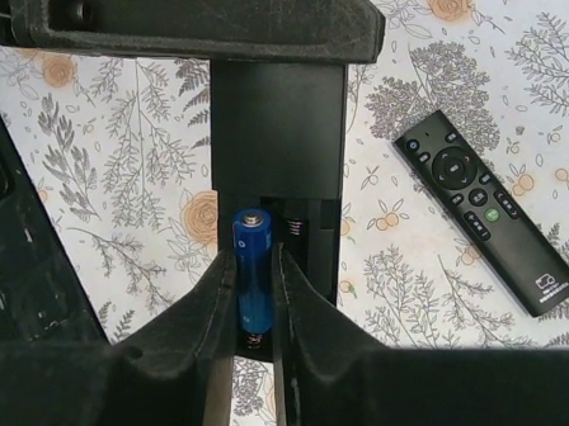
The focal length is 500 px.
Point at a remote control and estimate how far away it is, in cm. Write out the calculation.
Pixel: (469, 190)
Endpoints: (415, 126), (559, 302)
Apparent span = √((559 − 415)² + (302 − 126)²) = 227 px
Real span ≈ 14.9 cm
Distance from the camera = focal length × real span / apparent span = 500 × 14.9 / 227 = 32.8 cm
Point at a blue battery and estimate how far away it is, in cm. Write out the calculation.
Pixel: (252, 222)
Endpoints: (251, 209), (253, 334)
Apparent span = √((253 − 251)² + (334 − 209)²) = 125 px
Real span ≈ 3.6 cm
Distance from the camera = focal length × real span / apparent span = 500 × 3.6 / 125 = 14.4 cm
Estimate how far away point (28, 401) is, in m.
0.032
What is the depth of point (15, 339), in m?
0.393
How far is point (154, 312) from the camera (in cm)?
37.7
